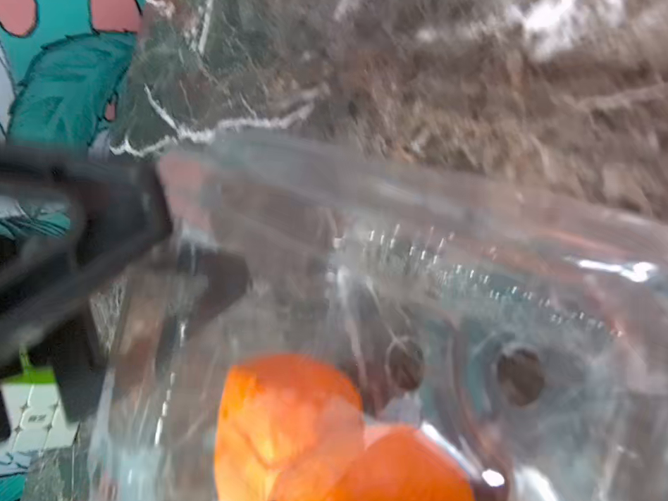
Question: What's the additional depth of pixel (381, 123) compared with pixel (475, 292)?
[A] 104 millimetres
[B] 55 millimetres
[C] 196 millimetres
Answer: [B] 55 millimetres

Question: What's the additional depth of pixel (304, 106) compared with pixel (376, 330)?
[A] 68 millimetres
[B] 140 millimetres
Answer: [A] 68 millimetres

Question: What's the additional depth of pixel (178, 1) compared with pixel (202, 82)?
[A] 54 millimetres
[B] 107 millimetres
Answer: [A] 54 millimetres

